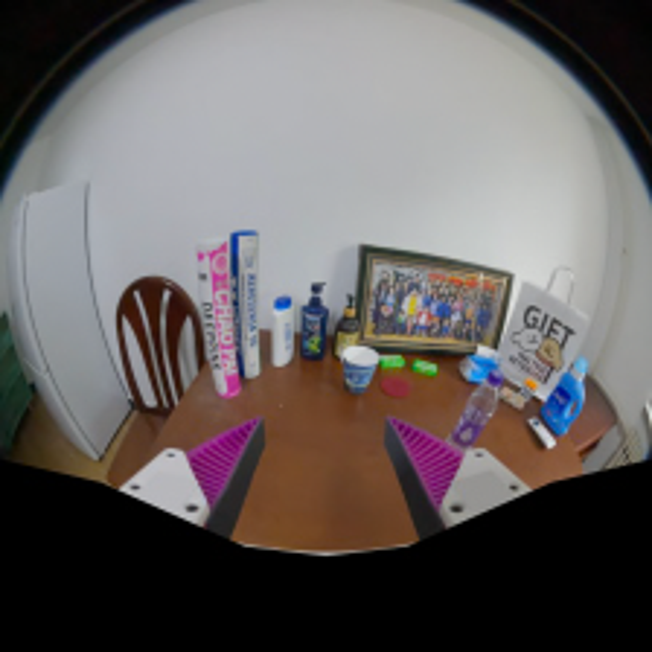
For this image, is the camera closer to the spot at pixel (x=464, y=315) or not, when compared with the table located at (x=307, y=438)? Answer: No
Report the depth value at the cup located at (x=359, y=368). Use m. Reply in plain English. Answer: 0.602 m.
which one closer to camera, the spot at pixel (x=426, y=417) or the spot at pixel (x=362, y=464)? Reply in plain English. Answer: The spot at pixel (x=362, y=464), it seems.
